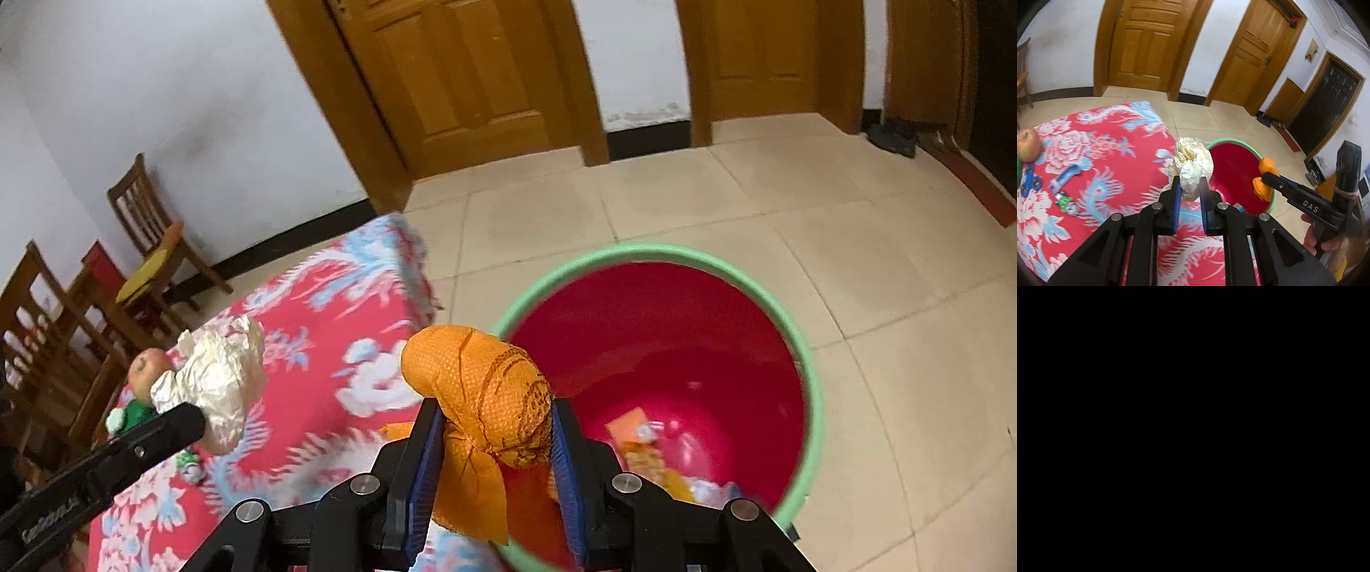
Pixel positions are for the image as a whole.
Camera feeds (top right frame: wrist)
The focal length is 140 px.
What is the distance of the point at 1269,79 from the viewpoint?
1604mm

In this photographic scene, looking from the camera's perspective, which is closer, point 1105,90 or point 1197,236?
point 1197,236

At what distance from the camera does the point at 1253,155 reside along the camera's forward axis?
0.394 m

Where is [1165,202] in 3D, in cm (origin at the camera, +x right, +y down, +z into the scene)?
(-1.9, 3.9, 8.6)

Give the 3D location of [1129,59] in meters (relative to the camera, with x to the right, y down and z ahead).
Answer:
(-0.707, -0.977, 1.196)

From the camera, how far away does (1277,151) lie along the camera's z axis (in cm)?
155.3

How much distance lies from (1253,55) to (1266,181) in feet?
6.386

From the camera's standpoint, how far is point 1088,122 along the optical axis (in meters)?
0.247

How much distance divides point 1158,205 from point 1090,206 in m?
0.156

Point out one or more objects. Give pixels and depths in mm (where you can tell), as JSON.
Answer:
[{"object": "blue fidget spinner", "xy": [1030, 181]}, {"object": "red floral table", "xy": [1105, 154], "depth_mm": 215}, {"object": "apple", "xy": [1028, 144]}, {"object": "blue tube", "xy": [1064, 177]}, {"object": "small green toy", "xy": [1065, 202]}, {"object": "orange wad", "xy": [1263, 189], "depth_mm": 174}]

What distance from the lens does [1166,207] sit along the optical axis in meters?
0.080

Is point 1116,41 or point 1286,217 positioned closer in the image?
point 1286,217

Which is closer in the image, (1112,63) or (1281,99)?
(1112,63)

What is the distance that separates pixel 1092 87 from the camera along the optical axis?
106.7 cm

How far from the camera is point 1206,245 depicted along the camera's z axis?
163mm

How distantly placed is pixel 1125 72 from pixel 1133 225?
5.576 feet

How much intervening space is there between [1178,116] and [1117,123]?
1101 millimetres

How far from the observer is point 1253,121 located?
1.877 m
